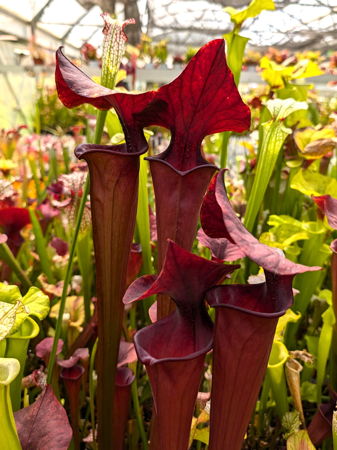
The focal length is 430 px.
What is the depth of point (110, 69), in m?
0.572
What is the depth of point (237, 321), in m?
0.462
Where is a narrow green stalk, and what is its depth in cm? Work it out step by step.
Pixel: (71, 252)
Endpoints: (46, 380), (100, 113)
Size in the image = √((100 - 46)² + (380 - 113)²) = 272 px
Real size ≈ 40.0 cm
Depth = focal length · real size / size in the image = 430 · 40.0 / 272 = 63.2 cm
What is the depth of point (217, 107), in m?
0.495
